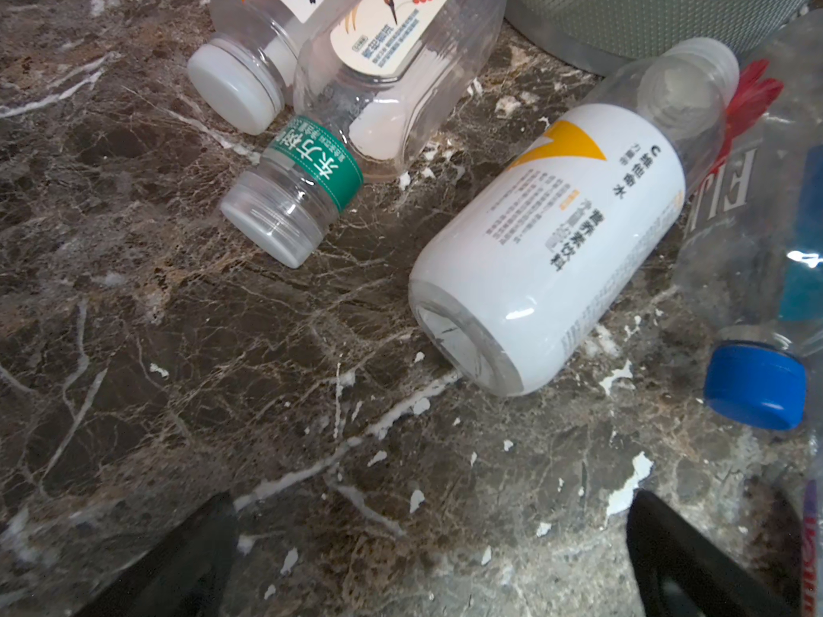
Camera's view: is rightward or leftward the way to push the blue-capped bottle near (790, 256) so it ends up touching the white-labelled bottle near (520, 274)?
Leftward.
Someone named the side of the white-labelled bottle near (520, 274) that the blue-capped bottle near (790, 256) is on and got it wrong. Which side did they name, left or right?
Left.
